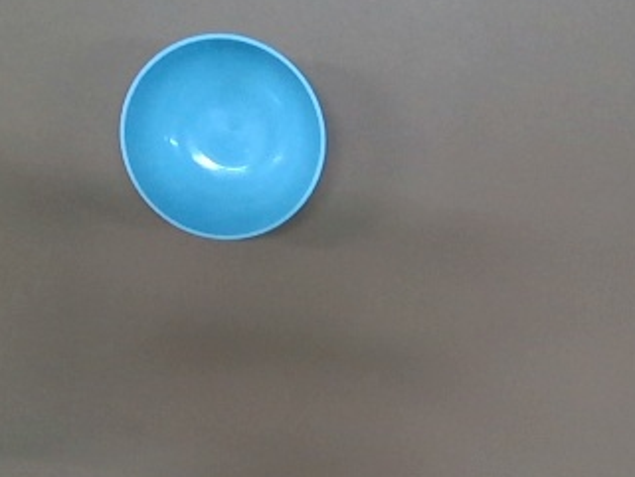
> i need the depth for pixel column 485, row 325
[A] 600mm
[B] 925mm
A
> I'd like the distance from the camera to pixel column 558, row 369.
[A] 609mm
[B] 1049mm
A
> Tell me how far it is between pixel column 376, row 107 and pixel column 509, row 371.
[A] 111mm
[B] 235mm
B
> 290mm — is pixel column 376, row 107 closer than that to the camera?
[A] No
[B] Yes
A
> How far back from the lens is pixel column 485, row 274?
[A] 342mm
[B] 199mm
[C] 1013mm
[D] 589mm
D
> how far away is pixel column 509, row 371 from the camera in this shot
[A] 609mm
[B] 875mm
A
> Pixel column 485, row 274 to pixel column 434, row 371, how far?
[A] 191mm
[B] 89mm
B
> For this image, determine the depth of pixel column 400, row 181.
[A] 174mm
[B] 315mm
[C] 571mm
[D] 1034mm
C
